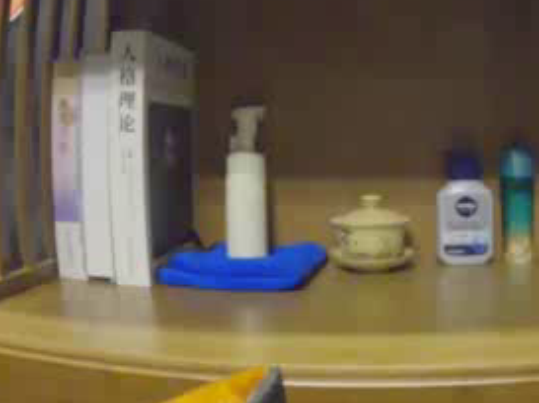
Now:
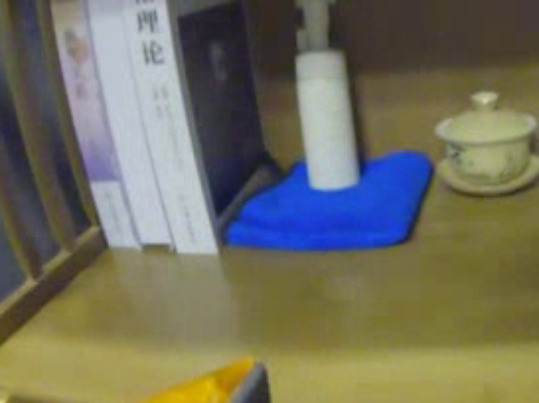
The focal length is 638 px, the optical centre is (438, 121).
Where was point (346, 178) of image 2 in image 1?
[257, 251]
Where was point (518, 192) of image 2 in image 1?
[394, 270]
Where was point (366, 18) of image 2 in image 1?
[284, 133]
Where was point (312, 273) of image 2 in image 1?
[227, 310]
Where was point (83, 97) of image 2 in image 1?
[65, 153]
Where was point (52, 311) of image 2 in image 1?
[12, 306]
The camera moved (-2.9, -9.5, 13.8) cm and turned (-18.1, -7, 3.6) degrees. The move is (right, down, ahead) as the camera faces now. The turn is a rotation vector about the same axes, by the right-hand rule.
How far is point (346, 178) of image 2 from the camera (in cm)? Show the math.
In image 1: (257, 251)
Lens distortion: too large to triangulate
Depth ≈ 52.3 cm
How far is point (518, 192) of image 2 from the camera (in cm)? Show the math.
In image 1: (394, 270)
Lens distortion: too large to triangulate
Depth ≈ 51.3 cm
